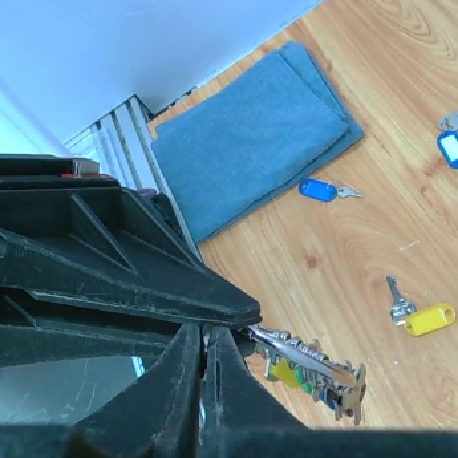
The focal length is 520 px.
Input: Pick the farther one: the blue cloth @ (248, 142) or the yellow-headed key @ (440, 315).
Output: The blue cloth.
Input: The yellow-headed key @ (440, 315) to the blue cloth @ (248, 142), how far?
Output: 31.6 centimeters.
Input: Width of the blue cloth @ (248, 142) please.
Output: 23.9 centimeters.
